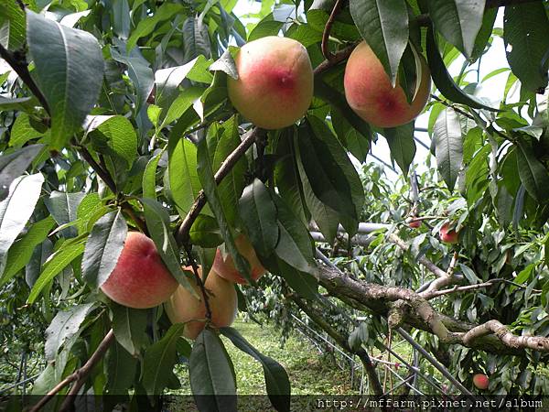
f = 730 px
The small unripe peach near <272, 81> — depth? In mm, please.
It's roughly 569mm from the lens.

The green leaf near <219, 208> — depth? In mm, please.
The camera is 580mm from the green leaf near <219, 208>.

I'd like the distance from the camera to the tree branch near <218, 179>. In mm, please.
The camera is 619mm from the tree branch near <218, 179>.

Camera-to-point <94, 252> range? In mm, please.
Roughly 583mm.

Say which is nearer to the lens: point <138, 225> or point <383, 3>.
Looks like point <383, 3>.

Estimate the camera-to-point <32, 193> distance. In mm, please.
Point <32, 193> sits about 628mm away.

